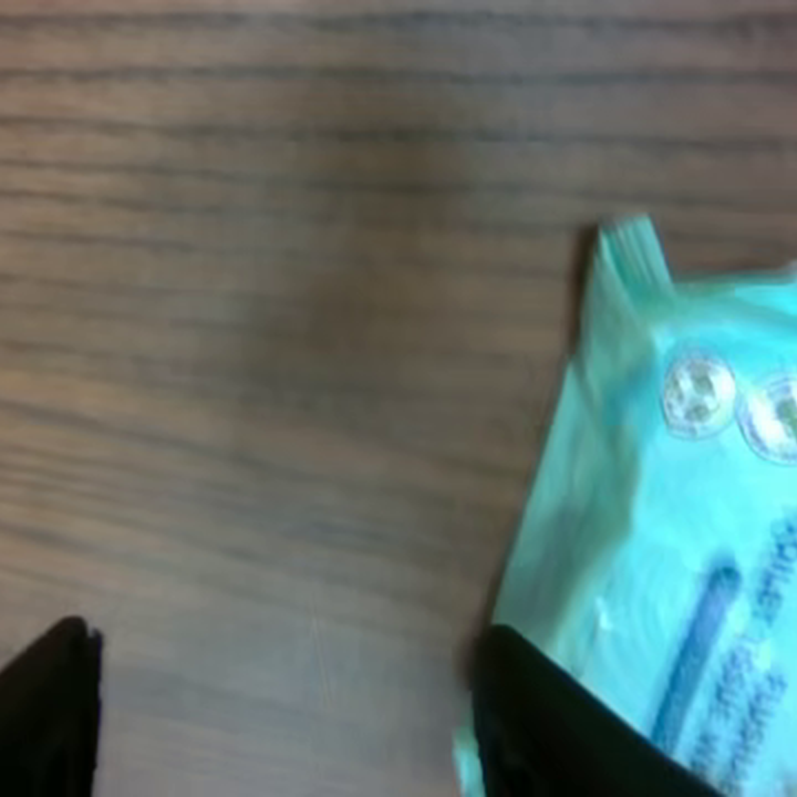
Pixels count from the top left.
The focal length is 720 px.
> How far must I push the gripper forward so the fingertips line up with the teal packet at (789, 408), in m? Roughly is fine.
0.05 meters in the pointing direction.
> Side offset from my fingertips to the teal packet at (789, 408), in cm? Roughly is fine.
It comes to 9 centimeters right.
